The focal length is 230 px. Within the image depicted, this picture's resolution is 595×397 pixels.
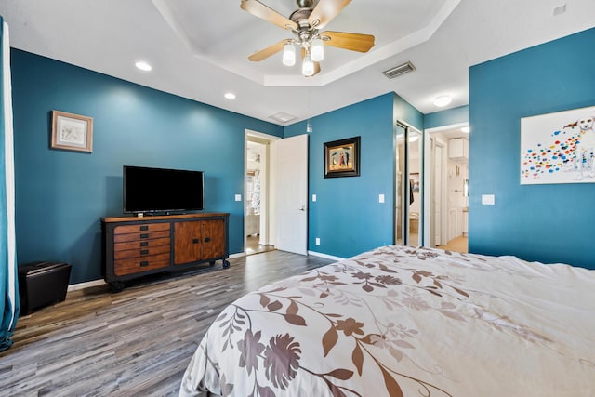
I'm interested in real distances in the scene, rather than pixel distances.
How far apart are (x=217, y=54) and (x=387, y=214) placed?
2.99 m

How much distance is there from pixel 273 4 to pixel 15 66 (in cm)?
278

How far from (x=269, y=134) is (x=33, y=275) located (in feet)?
12.5

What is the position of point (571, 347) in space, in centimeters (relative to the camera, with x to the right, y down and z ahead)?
(80, 44, 69)

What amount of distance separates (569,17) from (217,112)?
165 inches

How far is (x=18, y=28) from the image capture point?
2.14 m

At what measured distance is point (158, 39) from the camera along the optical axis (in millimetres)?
2295

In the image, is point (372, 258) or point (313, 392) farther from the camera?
point (372, 258)

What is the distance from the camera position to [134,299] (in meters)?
2.48

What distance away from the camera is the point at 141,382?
141cm

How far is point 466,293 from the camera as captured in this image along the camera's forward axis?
107 centimetres

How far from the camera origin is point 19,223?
2445 millimetres

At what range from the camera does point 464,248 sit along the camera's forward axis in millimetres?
5020

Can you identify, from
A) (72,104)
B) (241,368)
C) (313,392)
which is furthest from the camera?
(72,104)

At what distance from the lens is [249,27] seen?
2.23 meters

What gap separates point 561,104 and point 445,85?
48.1 inches

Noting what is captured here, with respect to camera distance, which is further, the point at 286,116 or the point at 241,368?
the point at 286,116

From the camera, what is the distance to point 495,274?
4.36ft

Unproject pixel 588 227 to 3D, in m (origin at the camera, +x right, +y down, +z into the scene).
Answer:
(2.54, 0.25, 2.04)

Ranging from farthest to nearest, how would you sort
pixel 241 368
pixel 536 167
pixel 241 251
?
pixel 241 251, pixel 536 167, pixel 241 368

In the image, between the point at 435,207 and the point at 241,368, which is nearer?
the point at 241,368

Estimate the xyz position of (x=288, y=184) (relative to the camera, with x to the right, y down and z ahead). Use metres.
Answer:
(-0.18, -0.28, 4.72)

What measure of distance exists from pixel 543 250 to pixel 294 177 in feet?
11.5
